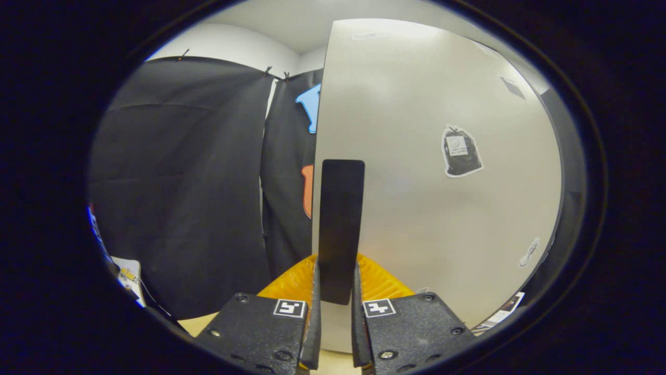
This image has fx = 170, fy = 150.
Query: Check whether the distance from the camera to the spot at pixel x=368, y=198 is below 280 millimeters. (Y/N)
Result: Y
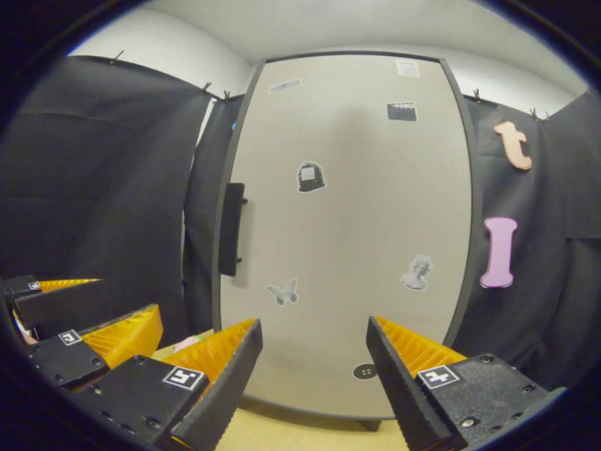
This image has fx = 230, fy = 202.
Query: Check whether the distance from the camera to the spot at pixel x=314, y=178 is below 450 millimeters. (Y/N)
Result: Y
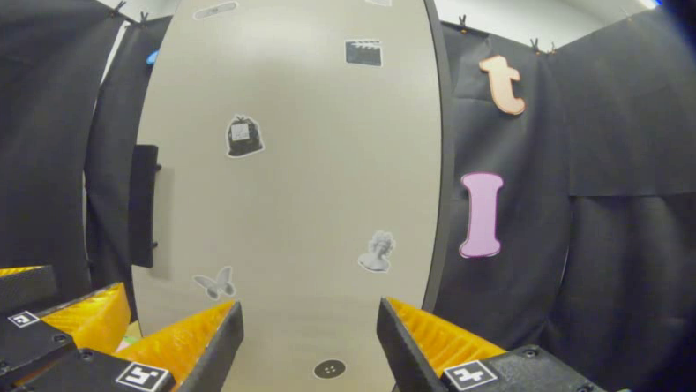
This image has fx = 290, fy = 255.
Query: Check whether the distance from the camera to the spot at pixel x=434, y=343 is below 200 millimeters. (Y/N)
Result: Y
